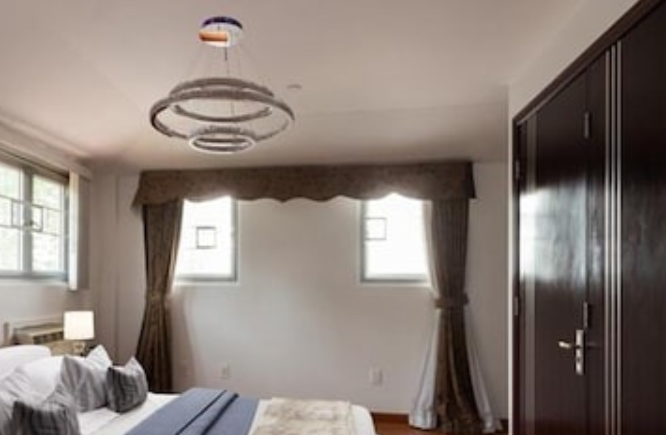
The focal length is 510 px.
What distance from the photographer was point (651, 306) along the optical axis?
6.90ft

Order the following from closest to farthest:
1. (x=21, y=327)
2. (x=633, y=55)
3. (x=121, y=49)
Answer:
(x=633, y=55), (x=121, y=49), (x=21, y=327)

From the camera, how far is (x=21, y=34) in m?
2.70

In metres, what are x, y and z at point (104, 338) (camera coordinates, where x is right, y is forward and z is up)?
(-2.41, 4.91, -1.27)

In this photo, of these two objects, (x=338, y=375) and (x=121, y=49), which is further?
(x=338, y=375)

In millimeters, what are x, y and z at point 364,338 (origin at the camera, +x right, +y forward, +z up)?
(279, 5031, -1207)

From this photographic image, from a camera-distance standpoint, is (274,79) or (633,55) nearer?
(633,55)

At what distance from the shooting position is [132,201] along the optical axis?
5.13m

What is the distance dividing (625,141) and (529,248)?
1.08 metres

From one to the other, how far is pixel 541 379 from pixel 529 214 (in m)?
0.97

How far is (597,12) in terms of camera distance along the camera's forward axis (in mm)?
2680

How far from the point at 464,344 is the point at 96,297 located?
3.70 metres

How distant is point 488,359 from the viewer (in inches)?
198

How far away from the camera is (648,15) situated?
2.27 m

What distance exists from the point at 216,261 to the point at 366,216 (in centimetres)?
160

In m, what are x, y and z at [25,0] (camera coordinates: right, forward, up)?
(-1.52, 2.39, 1.06)

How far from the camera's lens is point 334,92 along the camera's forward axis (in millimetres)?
3868

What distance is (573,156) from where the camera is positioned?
2801 millimetres

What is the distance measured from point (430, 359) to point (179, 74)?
134 inches

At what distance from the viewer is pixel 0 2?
2.40 metres

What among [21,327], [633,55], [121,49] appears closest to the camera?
[633,55]

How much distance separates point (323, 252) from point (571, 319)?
8.96ft

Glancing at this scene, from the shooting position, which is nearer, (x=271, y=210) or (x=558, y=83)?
(x=558, y=83)
